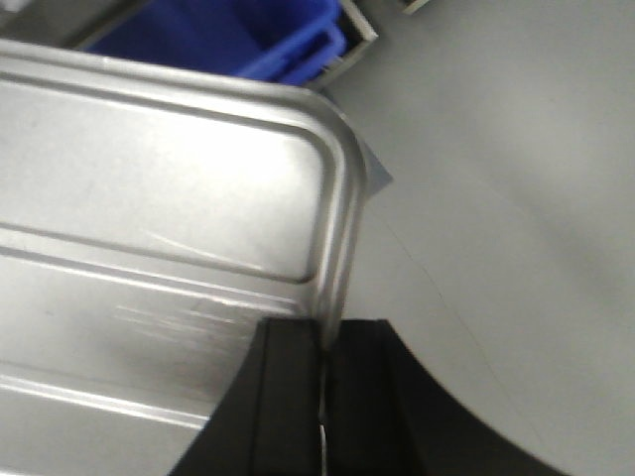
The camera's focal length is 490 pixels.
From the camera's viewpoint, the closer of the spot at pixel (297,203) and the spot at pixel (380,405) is the spot at pixel (380,405).
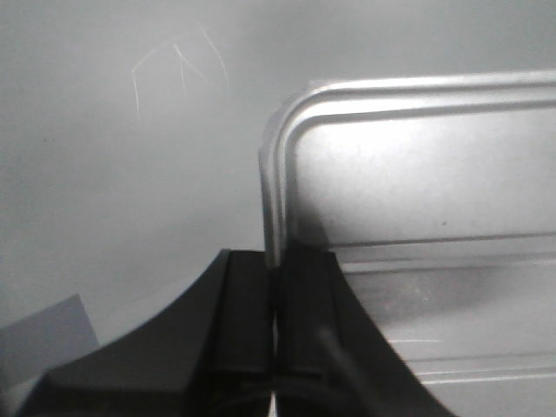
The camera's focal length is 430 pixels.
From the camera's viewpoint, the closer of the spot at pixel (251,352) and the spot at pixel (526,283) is the spot at pixel (251,352).
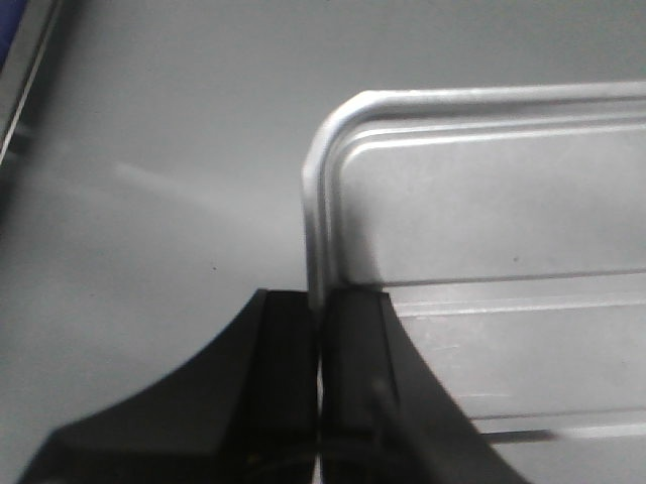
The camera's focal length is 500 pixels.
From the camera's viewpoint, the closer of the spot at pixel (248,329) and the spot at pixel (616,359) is the spot at pixel (248,329).
